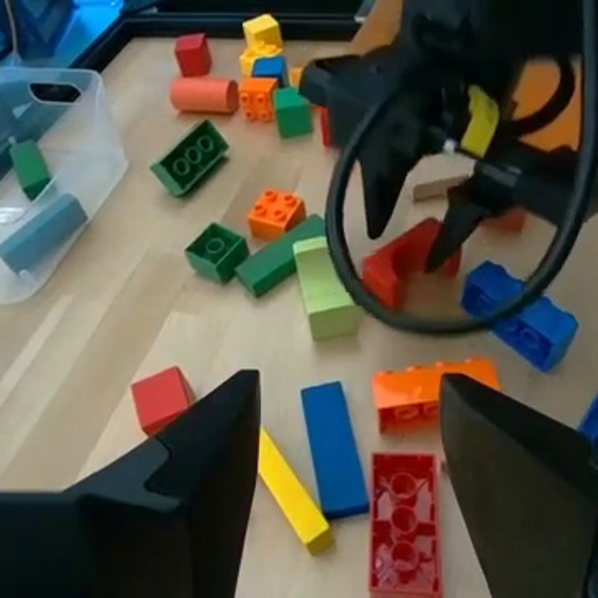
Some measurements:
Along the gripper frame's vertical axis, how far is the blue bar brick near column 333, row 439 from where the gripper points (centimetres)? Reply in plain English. Move 11.3 centimetres down.
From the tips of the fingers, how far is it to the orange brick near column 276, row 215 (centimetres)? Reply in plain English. About 29.7 centimetres from the orange brick near column 276, row 215.
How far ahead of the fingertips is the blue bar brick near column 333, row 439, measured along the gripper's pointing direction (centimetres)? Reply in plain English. Looks like 15.3 centimetres.
